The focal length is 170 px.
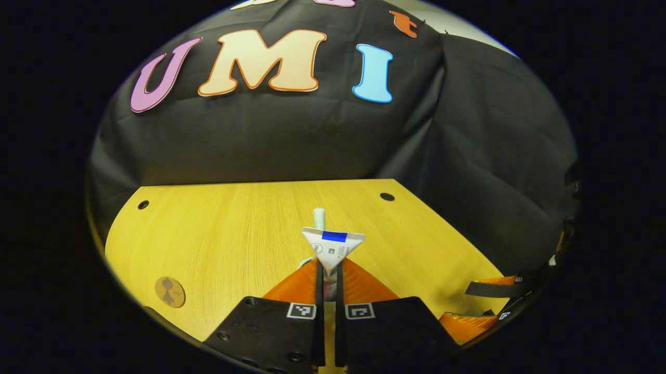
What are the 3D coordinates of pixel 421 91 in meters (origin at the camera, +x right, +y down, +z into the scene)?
(0.363, -0.455, 0.494)

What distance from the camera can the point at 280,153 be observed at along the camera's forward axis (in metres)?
0.486

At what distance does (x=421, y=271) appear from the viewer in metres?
0.277

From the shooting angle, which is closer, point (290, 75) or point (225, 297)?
point (225, 297)

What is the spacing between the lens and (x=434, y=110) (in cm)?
55.8

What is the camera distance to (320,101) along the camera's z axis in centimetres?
42.2

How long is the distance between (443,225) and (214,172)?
76.4cm

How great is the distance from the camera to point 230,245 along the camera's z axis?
10.76 inches

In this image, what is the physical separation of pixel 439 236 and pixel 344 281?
423 mm

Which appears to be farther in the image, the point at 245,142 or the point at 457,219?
the point at 457,219

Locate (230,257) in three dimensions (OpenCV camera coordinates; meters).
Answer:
(-0.194, 0.147, 0.247)

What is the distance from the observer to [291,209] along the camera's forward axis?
42.7 centimetres

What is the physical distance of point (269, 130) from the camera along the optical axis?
1.405 ft

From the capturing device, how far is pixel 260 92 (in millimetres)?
351

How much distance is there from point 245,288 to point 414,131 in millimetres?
769

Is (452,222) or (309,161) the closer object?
(309,161)

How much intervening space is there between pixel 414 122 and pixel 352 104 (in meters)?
0.291

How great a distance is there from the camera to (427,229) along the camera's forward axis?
414mm

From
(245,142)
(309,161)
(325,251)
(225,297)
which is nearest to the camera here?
(325,251)

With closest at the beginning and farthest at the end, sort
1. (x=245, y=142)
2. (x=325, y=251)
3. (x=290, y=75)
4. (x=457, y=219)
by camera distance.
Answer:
1. (x=325, y=251)
2. (x=290, y=75)
3. (x=245, y=142)
4. (x=457, y=219)

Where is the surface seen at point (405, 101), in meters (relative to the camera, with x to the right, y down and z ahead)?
(0.274, -0.380, 0.500)

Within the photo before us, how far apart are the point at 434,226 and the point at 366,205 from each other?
0.232 metres

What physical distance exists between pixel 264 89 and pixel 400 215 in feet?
1.870
